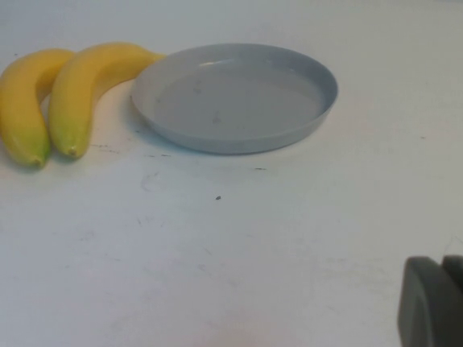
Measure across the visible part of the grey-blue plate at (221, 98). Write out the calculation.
Real span ≈ 18.5 cm
Edges: (132, 98), (336, 98)
Apparent span = 336 - 132 = 204 px
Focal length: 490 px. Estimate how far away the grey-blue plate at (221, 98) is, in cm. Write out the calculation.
Depth = focal length · real span / apparent span = 490 · 18.5 / 204 = 44.4 cm
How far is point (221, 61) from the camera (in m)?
0.51
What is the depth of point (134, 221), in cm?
34.2
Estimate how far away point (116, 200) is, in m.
0.36
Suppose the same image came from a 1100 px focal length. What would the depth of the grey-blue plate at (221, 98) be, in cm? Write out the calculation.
Depth = focal length · real span / apparent span = 1100 · 18.5 / 204 = 99.8 cm
